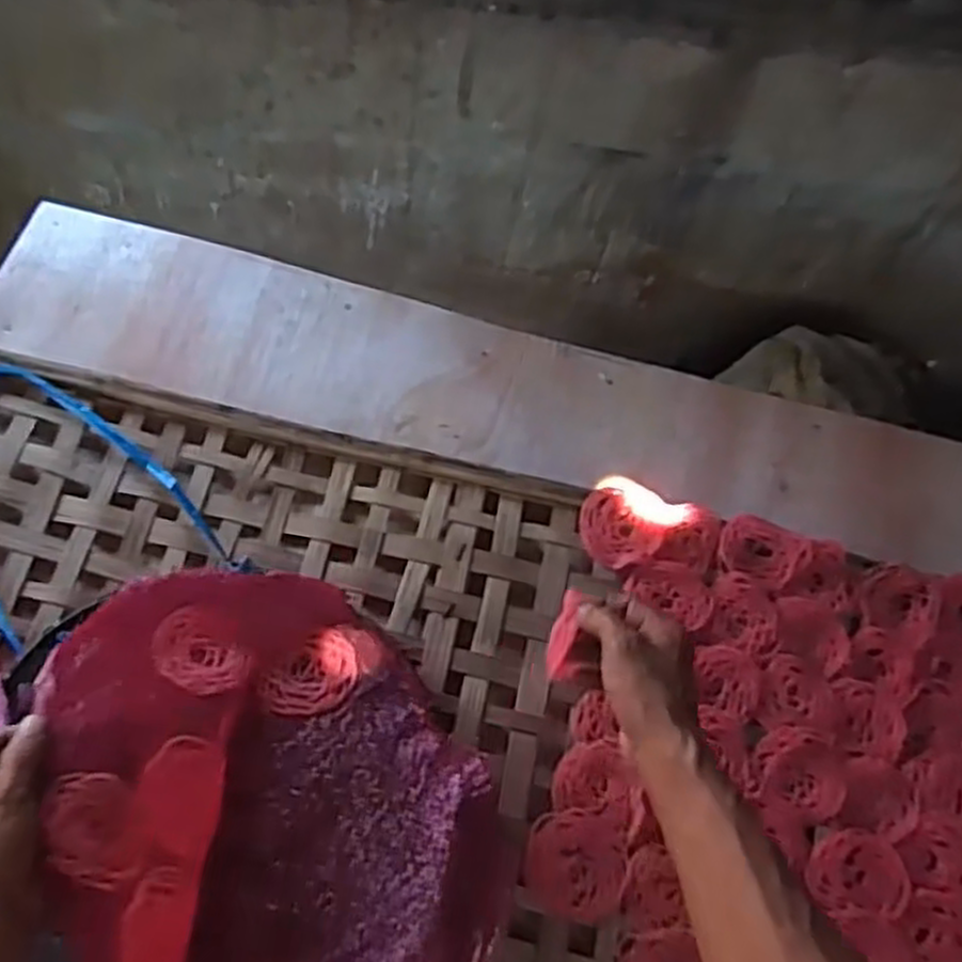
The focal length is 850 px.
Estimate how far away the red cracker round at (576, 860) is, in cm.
65.7
